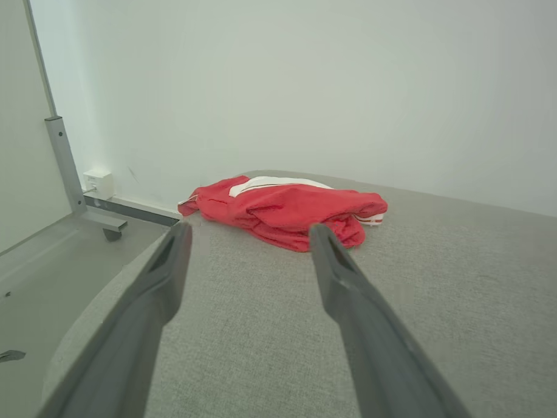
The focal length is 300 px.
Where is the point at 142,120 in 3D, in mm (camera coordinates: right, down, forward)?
(-397, -259, 814)

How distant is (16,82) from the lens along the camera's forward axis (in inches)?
23.96

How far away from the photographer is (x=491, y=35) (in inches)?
21.59

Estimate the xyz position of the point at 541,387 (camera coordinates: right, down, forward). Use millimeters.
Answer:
(190, 129, 228)

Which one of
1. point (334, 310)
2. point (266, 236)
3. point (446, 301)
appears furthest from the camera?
point (266, 236)

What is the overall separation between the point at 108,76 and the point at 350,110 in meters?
0.677

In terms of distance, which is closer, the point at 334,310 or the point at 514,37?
the point at 334,310

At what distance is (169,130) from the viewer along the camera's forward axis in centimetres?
80.3

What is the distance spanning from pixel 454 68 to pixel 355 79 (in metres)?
0.178

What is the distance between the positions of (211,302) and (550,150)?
692 mm

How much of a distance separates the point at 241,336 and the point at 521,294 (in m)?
0.266

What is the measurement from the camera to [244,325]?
0.852ft

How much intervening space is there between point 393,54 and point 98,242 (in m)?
0.928

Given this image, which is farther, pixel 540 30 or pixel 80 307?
pixel 80 307

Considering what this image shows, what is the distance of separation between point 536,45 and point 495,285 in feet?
1.597

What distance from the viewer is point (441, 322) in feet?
0.885

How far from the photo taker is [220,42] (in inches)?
26.30

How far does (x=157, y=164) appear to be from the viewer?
0.865m

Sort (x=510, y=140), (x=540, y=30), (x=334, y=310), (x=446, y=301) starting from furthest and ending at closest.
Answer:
(x=510, y=140), (x=540, y=30), (x=446, y=301), (x=334, y=310)

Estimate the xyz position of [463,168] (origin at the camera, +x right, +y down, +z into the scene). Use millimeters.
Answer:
(381, -84, 656)

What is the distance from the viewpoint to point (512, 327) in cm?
26.9

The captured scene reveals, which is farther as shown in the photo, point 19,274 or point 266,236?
point 19,274

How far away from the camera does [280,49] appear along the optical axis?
2.111 feet
